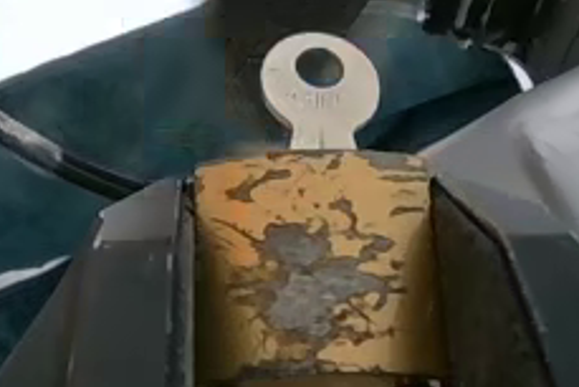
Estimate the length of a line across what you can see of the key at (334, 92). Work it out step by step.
Physical size ~ 1.3 cm
Endpoints: (264, 92), (377, 92)
Size in pixels = 377 - 264 = 113 px
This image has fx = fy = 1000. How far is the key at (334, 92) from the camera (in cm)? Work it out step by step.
Depth = focal length * physical size / size in pixels = 1000 * 1.3 / 113 = 11.5 cm
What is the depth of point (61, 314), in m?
0.077
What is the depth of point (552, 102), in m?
0.276
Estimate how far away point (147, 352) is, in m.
0.069
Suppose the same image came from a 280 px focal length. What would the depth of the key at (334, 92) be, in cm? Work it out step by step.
Depth = focal length * physical size / size in pixels = 280 * 1.3 / 113 = 3.2 cm
